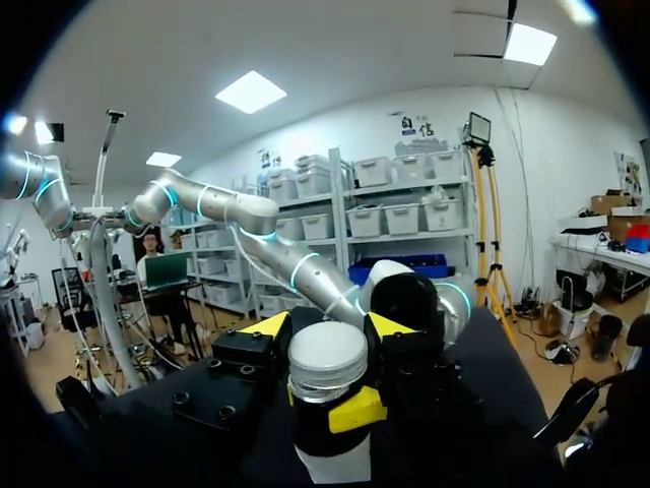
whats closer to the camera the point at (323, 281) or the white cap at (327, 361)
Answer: white cap at (327, 361)
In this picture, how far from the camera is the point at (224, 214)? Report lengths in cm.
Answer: 53.1
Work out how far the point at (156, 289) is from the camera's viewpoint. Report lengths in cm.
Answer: 115.2
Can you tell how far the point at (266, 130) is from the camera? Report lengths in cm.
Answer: 280.8
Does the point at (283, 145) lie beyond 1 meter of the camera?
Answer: yes
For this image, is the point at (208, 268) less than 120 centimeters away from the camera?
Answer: no
